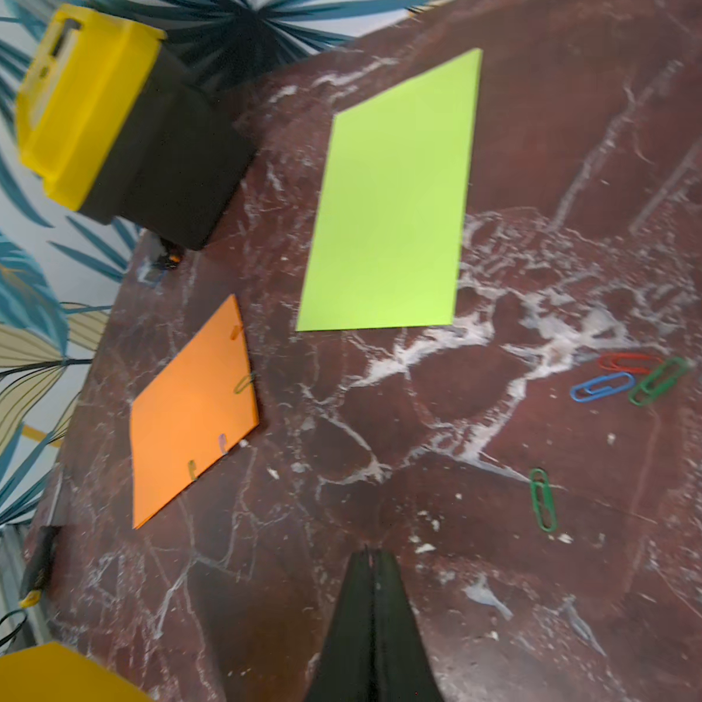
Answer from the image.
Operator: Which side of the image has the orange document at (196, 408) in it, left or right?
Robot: left
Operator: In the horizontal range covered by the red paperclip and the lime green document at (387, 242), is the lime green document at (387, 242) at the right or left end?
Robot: left
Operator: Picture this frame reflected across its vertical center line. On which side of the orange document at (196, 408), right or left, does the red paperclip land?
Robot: left
